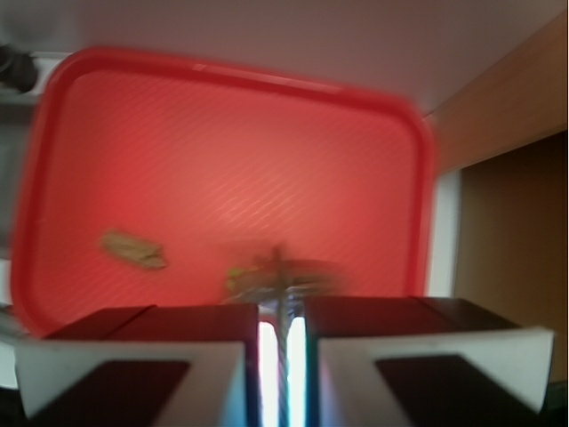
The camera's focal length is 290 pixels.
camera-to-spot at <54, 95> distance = 29.1 centimeters
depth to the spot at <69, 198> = 28.8 centimeters
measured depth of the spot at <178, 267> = 29.2 centimeters
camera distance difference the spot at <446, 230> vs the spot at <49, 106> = 5.1 centimeters
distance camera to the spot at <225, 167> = 30.5 centimeters
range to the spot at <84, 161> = 29.3 centimeters
